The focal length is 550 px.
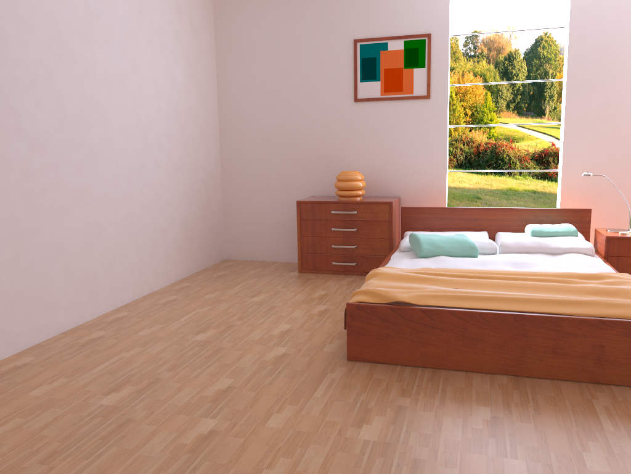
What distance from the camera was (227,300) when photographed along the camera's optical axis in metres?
3.87

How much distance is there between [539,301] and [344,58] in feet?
9.61

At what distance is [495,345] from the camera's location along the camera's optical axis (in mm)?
2511

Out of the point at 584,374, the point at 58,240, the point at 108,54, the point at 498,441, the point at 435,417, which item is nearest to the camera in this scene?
the point at 498,441

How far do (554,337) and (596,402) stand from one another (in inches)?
12.3

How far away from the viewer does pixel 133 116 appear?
152 inches

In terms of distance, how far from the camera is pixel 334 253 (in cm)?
457

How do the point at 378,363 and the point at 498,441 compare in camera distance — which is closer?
the point at 498,441

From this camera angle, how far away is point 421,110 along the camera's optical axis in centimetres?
458

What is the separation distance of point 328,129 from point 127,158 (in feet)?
5.90

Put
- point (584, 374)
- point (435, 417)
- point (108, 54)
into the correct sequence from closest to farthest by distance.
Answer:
point (435, 417) < point (584, 374) < point (108, 54)

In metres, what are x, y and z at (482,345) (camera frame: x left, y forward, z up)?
(-0.77, 2.53, -0.50)

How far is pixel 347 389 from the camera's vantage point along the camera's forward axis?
2.41 meters

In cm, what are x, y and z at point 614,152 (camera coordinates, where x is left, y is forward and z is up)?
(-231, 422, 65)

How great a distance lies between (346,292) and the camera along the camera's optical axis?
4.02 metres

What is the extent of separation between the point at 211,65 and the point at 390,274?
2.92 meters

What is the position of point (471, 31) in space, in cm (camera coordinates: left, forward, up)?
(-179, 628, 236)

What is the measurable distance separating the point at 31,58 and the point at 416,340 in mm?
2525

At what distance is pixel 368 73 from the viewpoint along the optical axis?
4.66 metres

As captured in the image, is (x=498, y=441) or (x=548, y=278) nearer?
(x=498, y=441)

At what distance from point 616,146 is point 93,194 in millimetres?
3830

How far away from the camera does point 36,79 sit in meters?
3.01

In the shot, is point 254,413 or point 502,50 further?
point 502,50
